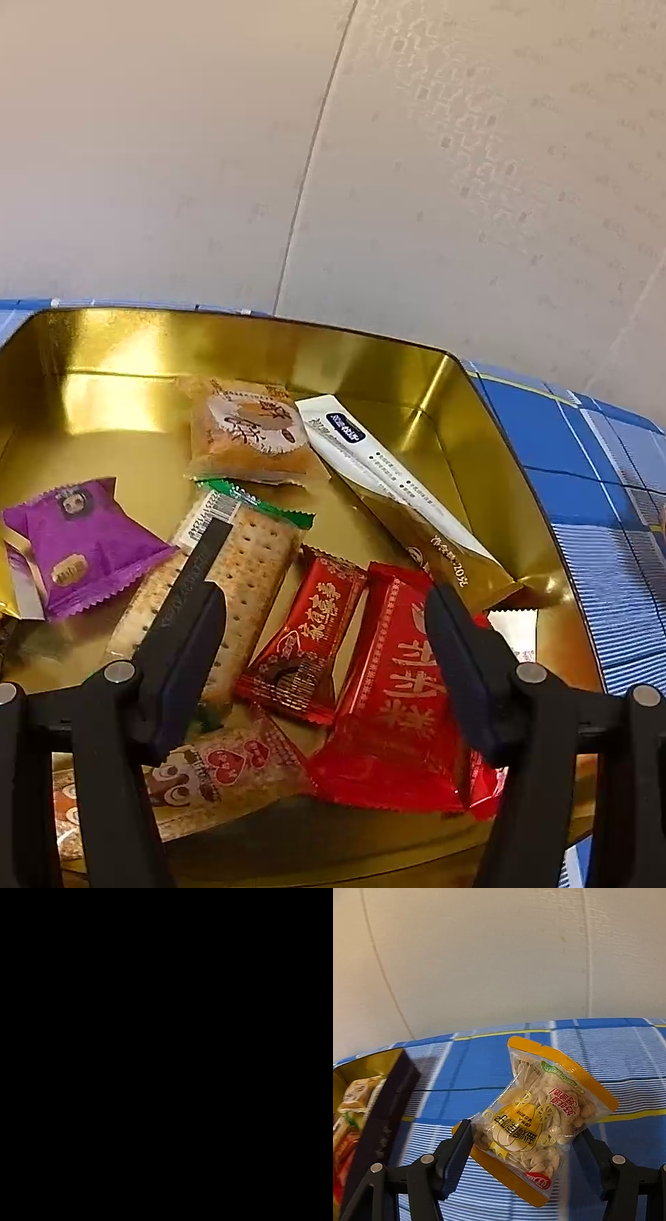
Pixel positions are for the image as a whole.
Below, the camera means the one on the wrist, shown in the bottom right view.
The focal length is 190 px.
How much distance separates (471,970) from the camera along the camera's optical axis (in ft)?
0.982

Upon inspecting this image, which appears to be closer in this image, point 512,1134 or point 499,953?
point 512,1134

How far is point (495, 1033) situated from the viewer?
0.315 m

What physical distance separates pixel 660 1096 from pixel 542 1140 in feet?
0.557

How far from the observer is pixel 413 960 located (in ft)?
0.960

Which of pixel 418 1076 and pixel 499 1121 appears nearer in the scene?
pixel 499 1121

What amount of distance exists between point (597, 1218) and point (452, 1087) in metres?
0.229

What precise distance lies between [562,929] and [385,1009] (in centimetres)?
40.4

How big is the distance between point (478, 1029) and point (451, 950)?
0.158 metres

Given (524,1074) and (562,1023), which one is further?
(562,1023)

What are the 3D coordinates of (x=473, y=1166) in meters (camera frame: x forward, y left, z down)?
(0.155, 0.029, 0.108)

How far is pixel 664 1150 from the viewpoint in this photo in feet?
0.342

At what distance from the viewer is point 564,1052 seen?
24.2 cm

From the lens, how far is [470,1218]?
0.115 m

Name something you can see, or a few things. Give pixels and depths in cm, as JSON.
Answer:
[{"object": "blue checked cloth", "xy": [659, 1074], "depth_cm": 16.8}]

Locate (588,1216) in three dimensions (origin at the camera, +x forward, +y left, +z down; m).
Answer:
(0.091, -0.067, 0.129)

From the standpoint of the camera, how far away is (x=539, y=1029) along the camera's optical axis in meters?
0.293

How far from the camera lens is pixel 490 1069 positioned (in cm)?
25.4
